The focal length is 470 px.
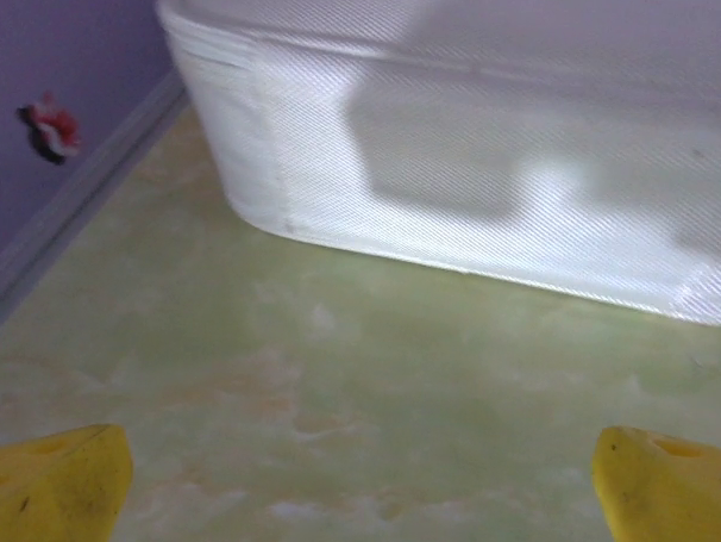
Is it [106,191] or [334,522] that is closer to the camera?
[334,522]

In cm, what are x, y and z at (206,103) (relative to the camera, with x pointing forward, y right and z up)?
(17.7, -5.9, 6.4)

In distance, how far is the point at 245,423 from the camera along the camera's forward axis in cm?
16.5

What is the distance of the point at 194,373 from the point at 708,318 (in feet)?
0.64

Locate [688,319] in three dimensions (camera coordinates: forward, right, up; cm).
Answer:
(17.9, 12.6, -1.9)

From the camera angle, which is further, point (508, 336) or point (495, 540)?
point (508, 336)

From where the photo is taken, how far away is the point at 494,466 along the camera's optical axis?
0.497 ft

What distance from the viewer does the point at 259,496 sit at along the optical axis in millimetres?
150

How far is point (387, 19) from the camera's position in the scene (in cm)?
14.7

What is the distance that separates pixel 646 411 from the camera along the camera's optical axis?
159 mm

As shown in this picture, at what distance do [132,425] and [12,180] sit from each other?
7.87 inches

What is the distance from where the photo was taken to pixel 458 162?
152 millimetres

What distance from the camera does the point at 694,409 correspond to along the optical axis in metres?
0.16

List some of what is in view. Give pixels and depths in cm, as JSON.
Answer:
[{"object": "white box", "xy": [474, 143], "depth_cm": 14.4}]

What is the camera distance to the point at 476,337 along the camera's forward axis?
0.593 ft

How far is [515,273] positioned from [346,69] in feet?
0.33

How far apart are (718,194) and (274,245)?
164mm

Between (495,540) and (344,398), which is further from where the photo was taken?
(344,398)
